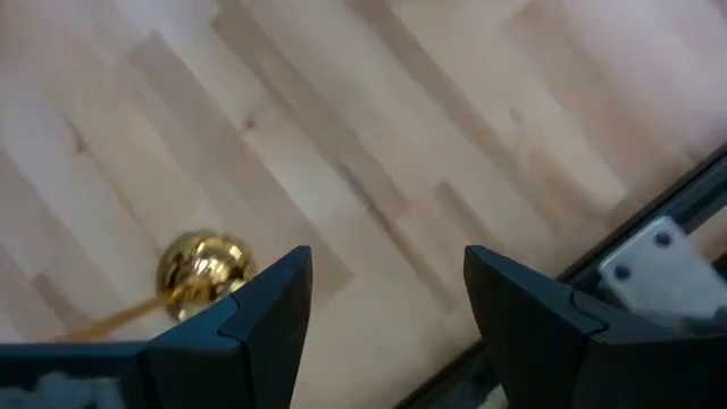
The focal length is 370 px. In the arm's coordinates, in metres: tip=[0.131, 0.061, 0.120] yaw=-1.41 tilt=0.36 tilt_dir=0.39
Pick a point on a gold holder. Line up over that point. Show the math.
Gold holder: pixel (206, 268)
Going straight down, the gripper lands at: (395, 229)
Gap right in the picture ~ -0.122 m
Gap up in the picture ~ -0.026 m
Picture right, in the arm's axes = (cos(yaw), sin(yaw)) = (cos(-1.41), sin(-1.41)) = (0.160, -0.987)
Picture up, in the arm's axes = (-sin(yaw), cos(yaw)) = (0.987, 0.160)
Move = gap right * picture right + gap up * picture up = -0.122 * (0.160, -0.987) + (-0.026) * (0.987, 0.160) = (-0.045, 0.116) m
Target = tip + move = (0.131, 0.061) + (-0.045, 0.116) = (0.086, 0.177) m
Length of the move = sqrt((-0.045)**2 + 0.116**2) = 0.124 m
Already lined up (within 0.02 m)? 0.124 >= 0.02, so no
